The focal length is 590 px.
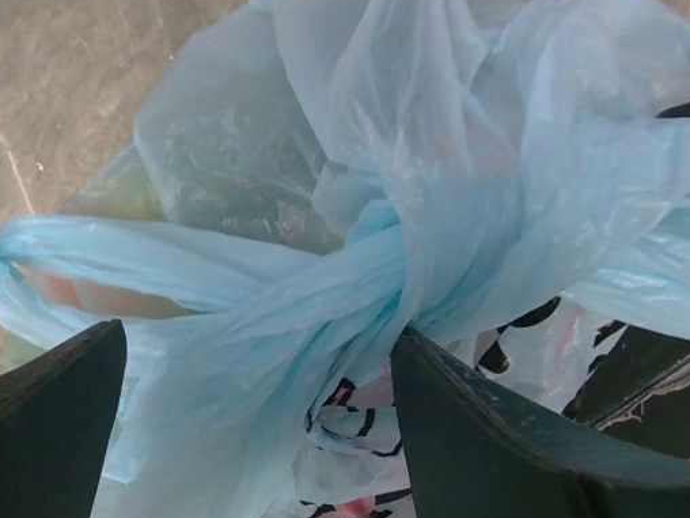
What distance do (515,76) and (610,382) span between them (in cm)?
25.1

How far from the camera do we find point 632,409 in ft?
1.111

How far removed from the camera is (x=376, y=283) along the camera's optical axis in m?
0.141

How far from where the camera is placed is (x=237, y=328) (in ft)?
0.484

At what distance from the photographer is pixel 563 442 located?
81mm

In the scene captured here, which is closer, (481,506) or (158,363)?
(481,506)

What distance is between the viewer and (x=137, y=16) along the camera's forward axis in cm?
24.7

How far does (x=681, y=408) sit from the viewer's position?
34.5 cm

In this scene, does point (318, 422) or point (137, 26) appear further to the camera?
point (137, 26)

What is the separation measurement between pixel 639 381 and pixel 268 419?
0.849 ft

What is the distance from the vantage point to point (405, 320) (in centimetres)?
14.1

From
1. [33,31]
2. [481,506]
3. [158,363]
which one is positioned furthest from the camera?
[33,31]

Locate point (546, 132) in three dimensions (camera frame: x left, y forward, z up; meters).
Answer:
(-0.042, 0.128, 0.026)

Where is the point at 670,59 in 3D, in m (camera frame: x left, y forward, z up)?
(-0.078, 0.151, 0.048)

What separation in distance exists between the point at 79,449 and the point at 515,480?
3.26 inches

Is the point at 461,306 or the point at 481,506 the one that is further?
the point at 461,306

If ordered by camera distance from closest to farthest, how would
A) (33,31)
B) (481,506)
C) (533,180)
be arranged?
1. (481,506)
2. (533,180)
3. (33,31)

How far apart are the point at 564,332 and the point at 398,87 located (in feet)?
0.284

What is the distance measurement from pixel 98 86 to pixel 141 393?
15.6 centimetres

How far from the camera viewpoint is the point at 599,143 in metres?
0.127

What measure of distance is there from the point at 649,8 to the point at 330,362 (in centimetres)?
11.7

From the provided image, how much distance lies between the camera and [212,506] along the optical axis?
0.157m

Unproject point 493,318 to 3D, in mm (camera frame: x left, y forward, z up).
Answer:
(-34, 138, -14)
